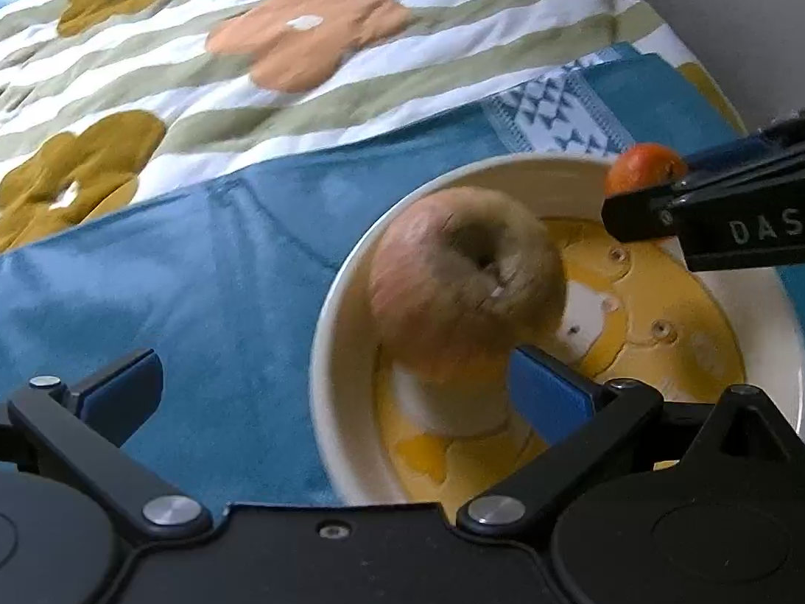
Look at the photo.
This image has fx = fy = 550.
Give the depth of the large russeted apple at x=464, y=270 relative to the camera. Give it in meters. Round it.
0.17 m
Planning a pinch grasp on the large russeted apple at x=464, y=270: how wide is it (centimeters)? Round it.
7 cm
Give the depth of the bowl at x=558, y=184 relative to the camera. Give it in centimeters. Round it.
24 cm
